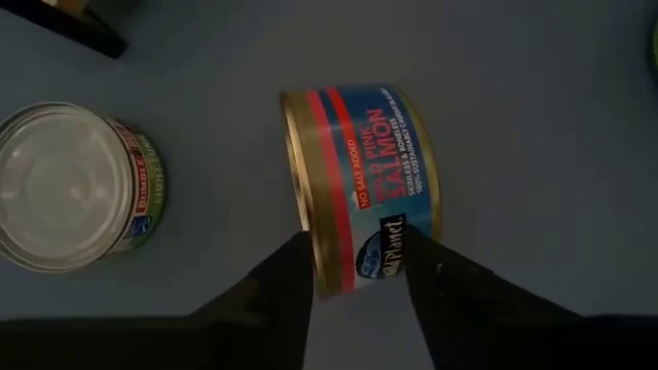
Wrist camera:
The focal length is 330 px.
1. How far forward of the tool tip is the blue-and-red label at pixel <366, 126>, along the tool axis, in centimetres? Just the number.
0.8
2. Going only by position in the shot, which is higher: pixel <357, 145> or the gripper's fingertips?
pixel <357, 145>
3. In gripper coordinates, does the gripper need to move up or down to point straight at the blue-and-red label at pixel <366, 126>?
up
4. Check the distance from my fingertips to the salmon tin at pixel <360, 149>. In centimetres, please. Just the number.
3.2
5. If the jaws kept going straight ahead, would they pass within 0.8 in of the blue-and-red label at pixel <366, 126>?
no
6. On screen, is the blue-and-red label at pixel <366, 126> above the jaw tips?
yes
